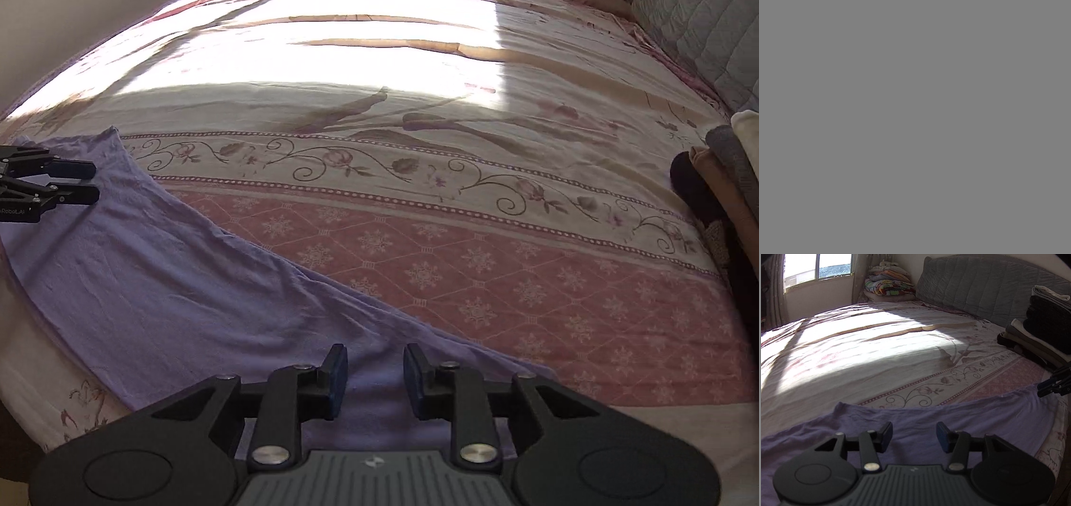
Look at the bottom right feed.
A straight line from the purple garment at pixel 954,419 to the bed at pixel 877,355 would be 252 millimetres long.
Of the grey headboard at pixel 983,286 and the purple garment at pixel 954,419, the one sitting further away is the grey headboard.
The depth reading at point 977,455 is 150 millimetres.
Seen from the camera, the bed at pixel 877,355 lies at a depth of 351 millimetres.
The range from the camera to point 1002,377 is 313 millimetres.
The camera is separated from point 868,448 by 76 millimetres.
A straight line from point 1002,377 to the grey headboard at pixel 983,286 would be 1071 millimetres long.
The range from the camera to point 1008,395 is 250 millimetres.
